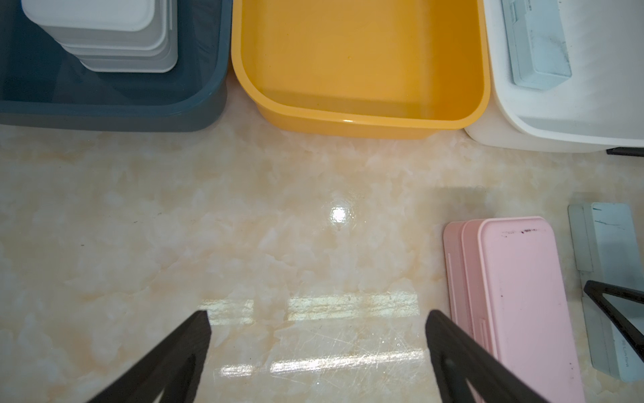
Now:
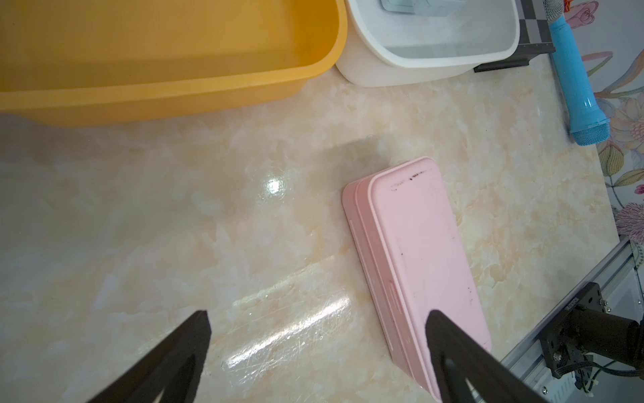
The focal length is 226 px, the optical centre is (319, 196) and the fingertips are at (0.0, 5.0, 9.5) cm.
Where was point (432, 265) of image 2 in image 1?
[531, 321]
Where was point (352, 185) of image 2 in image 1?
[456, 223]
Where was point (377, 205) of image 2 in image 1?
[485, 245]
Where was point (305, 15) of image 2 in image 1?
[448, 81]
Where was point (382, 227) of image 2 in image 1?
[486, 265]
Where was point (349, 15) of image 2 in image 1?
[492, 87]
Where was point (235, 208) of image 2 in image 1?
[358, 212]
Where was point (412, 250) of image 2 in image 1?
[513, 297]
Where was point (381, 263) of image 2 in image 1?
[477, 298]
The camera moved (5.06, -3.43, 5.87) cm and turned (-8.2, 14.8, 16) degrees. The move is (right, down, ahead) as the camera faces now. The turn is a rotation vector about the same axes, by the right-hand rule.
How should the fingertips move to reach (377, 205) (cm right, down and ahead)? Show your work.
In image 1: (485, 245)
Lens distortion: small
Without the rotation = (485, 245) rotated by (8.2, -14.8, -16) degrees = (409, 175)
Parallax in x = 409 − 377 = 32 px
Pixels from centre = 409 − 319 = 90 px
Depth = (focal length × move right − pixels from centre × move ahead) ÷ parallax = (226 × 5.06 − 90 × 5.87) ÷ 32 = (1143.56 − 528.3) ÷ 32 = 615.26 ÷ 32 = 19.2 cm
Right of the camera = (x − centre x) × depth ÷ focal length = (377 − 319) × 19.2 ÷ 226 = 4.9 cm
Down from the camera = (y − centre y) × depth ÷ focal length = (205 − 196) × 19.2 ÷ 226 = 0.8 cm
Offset = (right, down, depth) − fingertips = (4.9, 0.8, 19.2) − (0.0, 5.0, 9.5) = (4.9, -4.2, 9.7) cm
Between the fingers? no
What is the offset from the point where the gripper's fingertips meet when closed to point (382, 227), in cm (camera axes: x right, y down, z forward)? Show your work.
In image 1: (486, 265)
Lens distortion: small, but non-square pixels can throw off triangulation
Estimated depth ≈ 18.9 cm
Right of the camera ≈ 5.3 cm
Down from the camera ≈ 2.4 cm
Offset = (right, down, depth) − fingertips = (5.3, 2.4, 18.9) − (0.0, 5.0, 9.5) = (5.3, -2.6, 9.4) cm
Between the fingers? no
